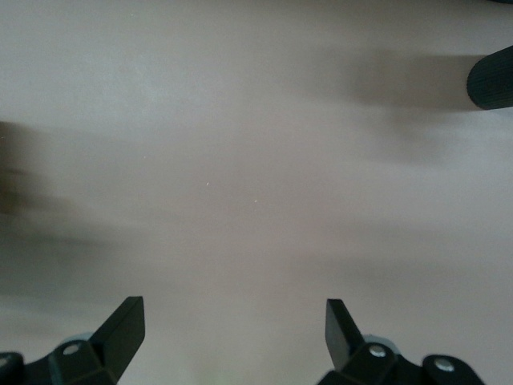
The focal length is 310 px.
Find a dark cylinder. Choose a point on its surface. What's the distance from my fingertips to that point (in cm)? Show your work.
Where the fingertips would meet: pixel (238, 306), depth ≈ 16.4 cm
Dark cylinder: pixel (490, 79), depth ≈ 48.1 cm
Forward = object depth − fingertip depth = 48.1 − 16.4 = 31.7 cm
Right of the fingertips ≈ 37.4 cm
Down from the fingertips ≈ -23.9 cm
Total distance = √(forward² + right² + down²) = √(31.7² + 37.4² + (-23.9)²) = 54.5 cm
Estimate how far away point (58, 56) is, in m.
0.57
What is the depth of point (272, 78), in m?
0.56
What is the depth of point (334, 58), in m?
0.56
